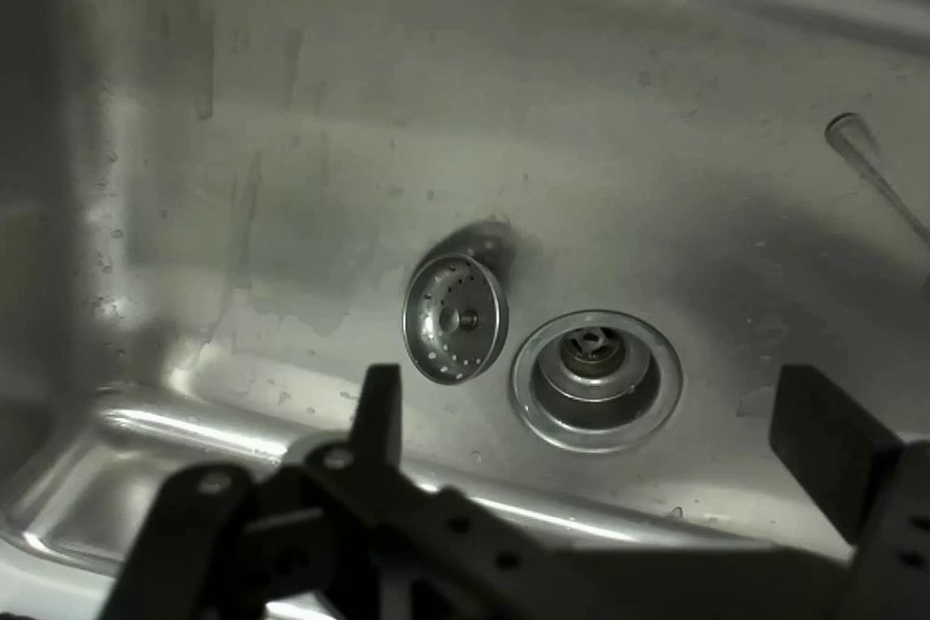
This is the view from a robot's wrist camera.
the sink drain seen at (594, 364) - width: 114 mm
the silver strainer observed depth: 445 mm
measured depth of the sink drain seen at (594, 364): 481 mm
